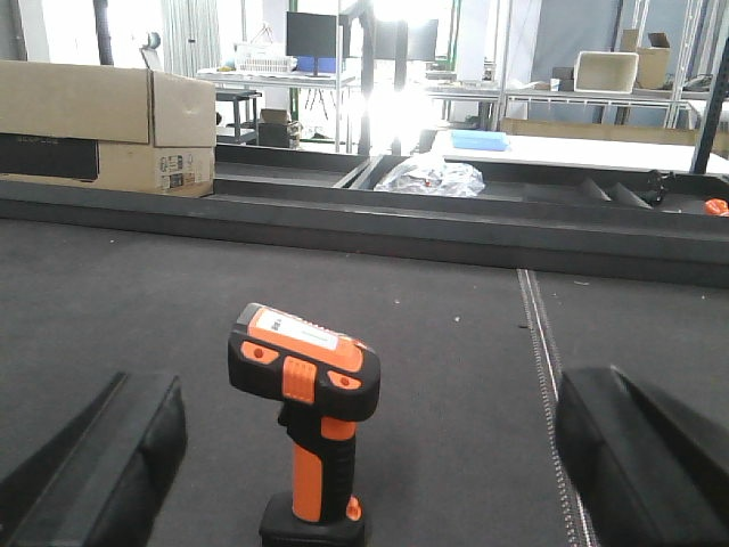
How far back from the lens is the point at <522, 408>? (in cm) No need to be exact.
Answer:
60
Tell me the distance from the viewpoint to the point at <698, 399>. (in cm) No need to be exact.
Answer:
62
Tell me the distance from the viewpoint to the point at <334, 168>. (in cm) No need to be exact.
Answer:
193
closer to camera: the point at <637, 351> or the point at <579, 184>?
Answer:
point at <637, 351>
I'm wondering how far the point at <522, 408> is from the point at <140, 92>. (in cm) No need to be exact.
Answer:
83
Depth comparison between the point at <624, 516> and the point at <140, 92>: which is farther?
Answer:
point at <140, 92>
